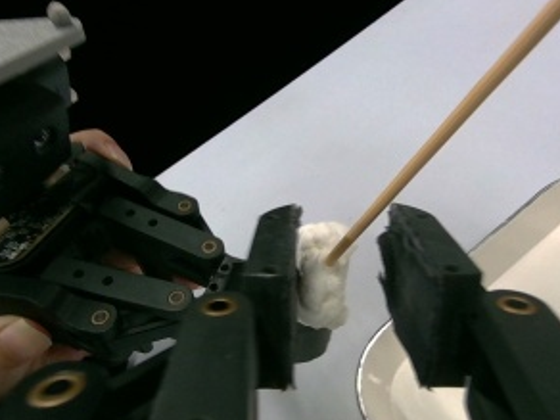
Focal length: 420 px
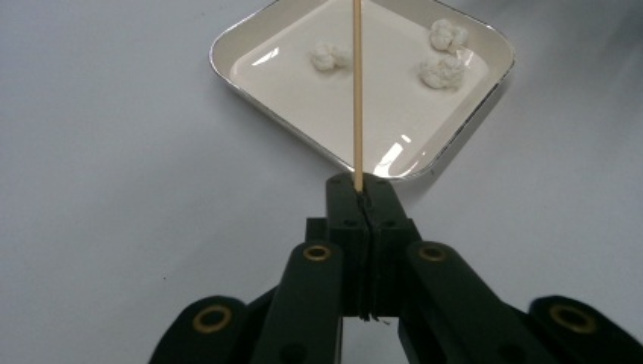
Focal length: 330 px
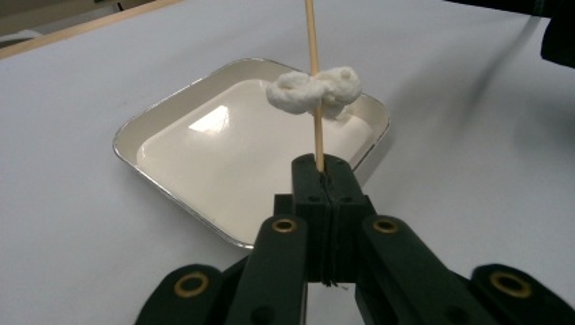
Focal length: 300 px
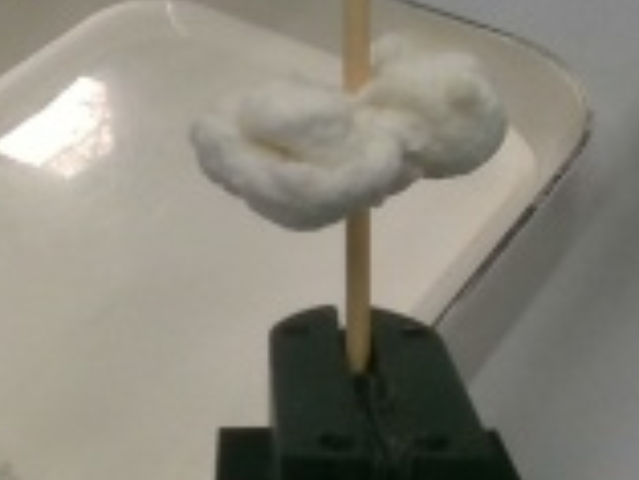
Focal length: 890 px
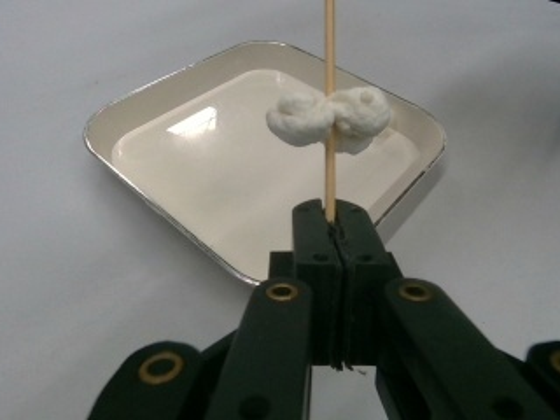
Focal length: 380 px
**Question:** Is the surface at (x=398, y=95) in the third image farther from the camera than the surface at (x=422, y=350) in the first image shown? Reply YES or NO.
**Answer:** YES.

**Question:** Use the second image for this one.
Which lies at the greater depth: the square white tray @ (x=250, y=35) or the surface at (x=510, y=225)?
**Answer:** The square white tray @ (x=250, y=35).

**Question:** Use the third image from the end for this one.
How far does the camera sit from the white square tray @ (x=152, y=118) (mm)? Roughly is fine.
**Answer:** Around 216 mm.

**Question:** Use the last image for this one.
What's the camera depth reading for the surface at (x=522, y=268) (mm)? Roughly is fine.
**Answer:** Around 174 mm.

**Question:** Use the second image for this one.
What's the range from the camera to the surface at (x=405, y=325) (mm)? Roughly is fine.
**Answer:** Around 74 mm.

